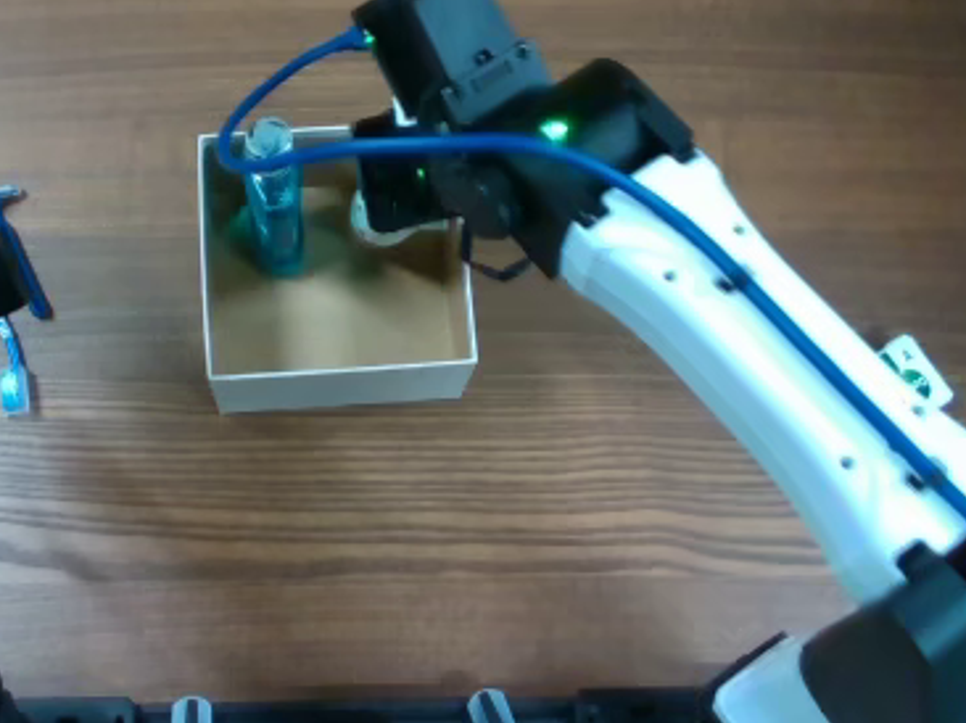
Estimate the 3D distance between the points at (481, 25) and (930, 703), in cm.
32.0
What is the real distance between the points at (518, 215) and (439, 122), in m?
0.13
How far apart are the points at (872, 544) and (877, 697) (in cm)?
6.6
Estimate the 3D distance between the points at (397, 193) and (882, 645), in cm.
34.5
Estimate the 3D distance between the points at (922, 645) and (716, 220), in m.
0.17
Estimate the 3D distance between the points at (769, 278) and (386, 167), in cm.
25.4
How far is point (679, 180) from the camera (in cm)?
47.8
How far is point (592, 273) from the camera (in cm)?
49.1
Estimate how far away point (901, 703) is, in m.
0.42
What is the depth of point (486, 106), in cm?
54.2
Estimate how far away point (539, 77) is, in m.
0.55
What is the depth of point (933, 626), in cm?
39.5
